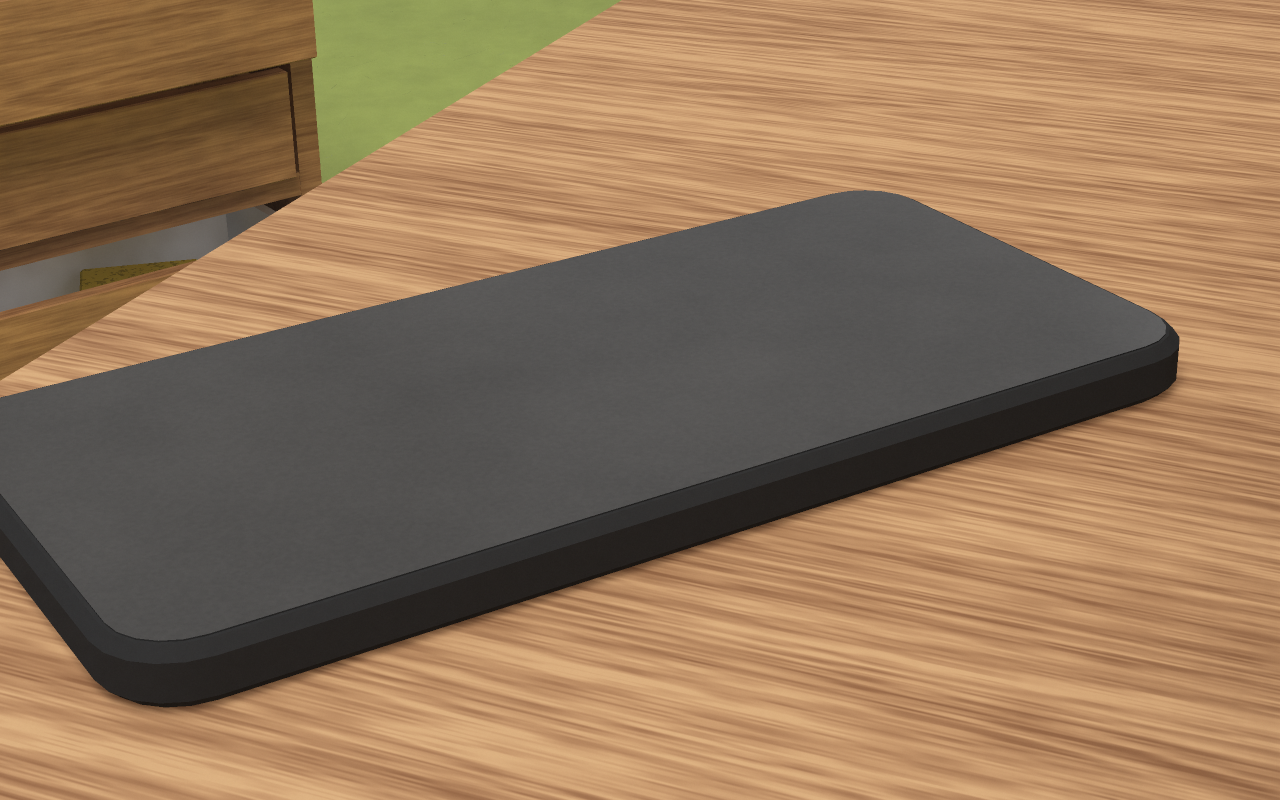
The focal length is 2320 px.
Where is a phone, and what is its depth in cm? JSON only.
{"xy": [534, 434], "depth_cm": 29.4}
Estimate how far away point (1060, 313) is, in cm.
32.6
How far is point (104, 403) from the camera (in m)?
0.305
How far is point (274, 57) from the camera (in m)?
1.579
